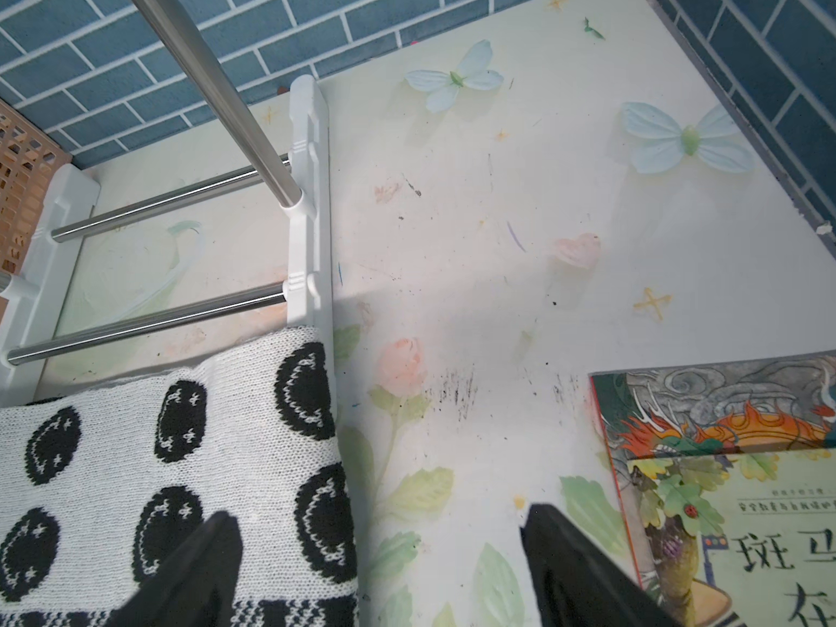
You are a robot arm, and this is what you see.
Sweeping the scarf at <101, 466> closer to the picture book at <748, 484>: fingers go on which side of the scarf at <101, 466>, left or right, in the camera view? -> Left
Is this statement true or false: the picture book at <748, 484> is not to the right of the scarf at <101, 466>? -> False
